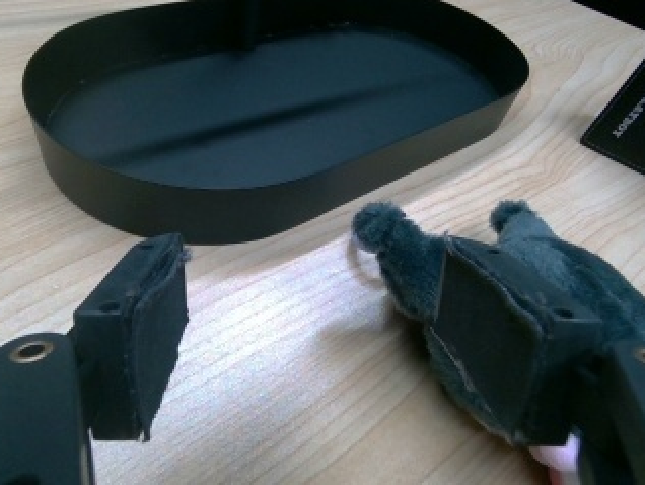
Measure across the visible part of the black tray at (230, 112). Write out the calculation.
True size ~ 24.4 cm
Edge pixels: (33, 120), (499, 120)
Size in pixels = 499 - 33 = 466 px
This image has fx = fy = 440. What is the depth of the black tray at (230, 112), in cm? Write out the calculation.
Depth = focal length * true size / size in pixels = 440 * 24.4 / 466 = 23.0 cm
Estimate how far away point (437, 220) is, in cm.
20.7
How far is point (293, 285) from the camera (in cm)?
17.1
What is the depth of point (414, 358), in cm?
15.6
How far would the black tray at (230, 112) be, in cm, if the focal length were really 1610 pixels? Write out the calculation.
Depth = focal length * true size / size in pixels = 1610 * 24.4 / 466 = 84.3 cm
